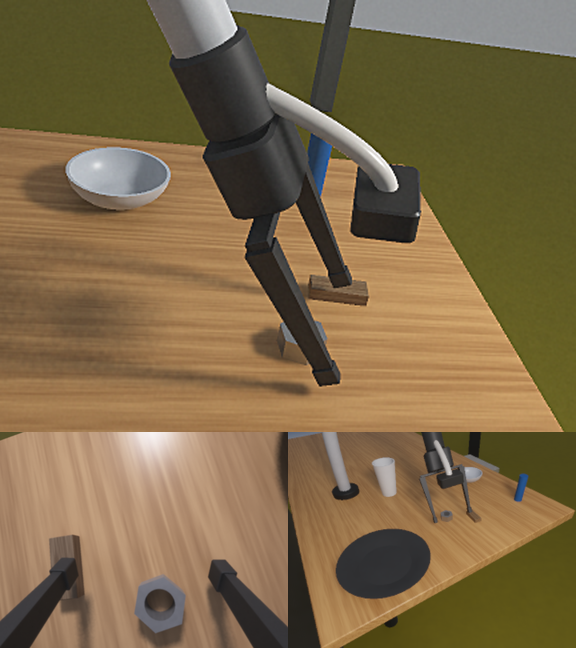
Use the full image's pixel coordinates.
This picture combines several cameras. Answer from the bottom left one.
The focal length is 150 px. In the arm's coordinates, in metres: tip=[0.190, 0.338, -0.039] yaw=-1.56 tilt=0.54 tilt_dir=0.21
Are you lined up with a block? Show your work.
Block: pixel (68, 550)
Spot straight below the gripper: (145, 566)
Offset right in the picture ≈ -0.059 m
Offset up in the picture ≈ 0.012 m
Picture right, in the arm's axes = (cos(yaw), sin(yaw)) = (cos(-1.56), sin(-1.56)) = (0.011, -1.000)
Picture up, in the arm's axes = (-sin(yaw), cos(yaw)) = (1.000, 0.011)
Move = offset right · picture right + offset up · picture up = -0.059 · (0.011, -1.000) + 0.012 · (1.000, 0.011) = (0.011, 0.059) m
Target = tip + move = (0.190, 0.338) + (0.011, 0.059) = (0.201, 0.397) m
Distance to move = √(0.011² + 0.059²) = 0.060 m
Lined up (within 0.02 m)? 0.060 ≥ 0.02, so no
